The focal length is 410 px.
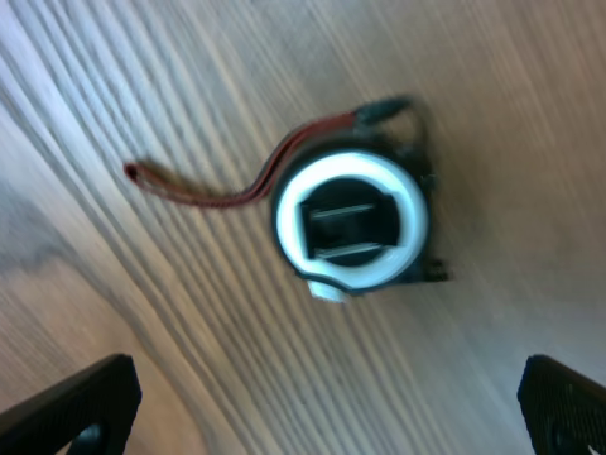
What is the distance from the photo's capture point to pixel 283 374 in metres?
0.195

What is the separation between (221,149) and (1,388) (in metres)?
0.183

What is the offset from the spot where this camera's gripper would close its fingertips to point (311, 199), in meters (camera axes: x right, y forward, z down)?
(-0.003, 0.032, -0.043)

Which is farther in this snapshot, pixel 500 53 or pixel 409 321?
pixel 409 321

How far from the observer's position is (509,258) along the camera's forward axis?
15.9 centimetres

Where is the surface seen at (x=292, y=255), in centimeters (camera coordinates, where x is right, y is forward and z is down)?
(-0.3, 13.3, 0.9)

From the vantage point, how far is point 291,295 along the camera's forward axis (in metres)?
0.180

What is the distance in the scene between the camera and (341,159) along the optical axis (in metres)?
0.122

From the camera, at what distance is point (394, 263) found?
130 millimetres

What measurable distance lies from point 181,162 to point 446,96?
104mm

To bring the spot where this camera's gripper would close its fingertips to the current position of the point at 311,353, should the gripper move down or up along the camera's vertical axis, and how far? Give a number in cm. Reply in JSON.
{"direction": "down", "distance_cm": 2.4}

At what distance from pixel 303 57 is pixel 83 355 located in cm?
17.6

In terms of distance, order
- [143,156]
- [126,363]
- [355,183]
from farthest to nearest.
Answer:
[143,156]
[355,183]
[126,363]

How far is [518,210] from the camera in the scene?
151 mm

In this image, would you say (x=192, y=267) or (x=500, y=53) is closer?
(x=500, y=53)

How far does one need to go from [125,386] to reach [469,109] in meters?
0.135

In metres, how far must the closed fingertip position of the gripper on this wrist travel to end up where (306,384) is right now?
0.109

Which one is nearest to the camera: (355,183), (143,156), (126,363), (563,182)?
(126,363)

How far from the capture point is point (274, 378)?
0.646ft

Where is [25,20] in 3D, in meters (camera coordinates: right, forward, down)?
(-0.101, 0.157, -0.076)

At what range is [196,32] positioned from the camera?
148 mm

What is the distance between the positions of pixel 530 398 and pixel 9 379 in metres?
0.248

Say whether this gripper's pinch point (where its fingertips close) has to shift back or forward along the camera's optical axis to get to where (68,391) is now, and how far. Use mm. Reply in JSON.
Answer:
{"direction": "back", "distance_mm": 19}

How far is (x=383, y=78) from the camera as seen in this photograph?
143 mm

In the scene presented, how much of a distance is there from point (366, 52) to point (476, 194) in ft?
0.217

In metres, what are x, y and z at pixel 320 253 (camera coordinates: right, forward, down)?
(0.006, 0.131, 0.008)

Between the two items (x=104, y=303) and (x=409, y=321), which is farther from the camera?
(x=104, y=303)
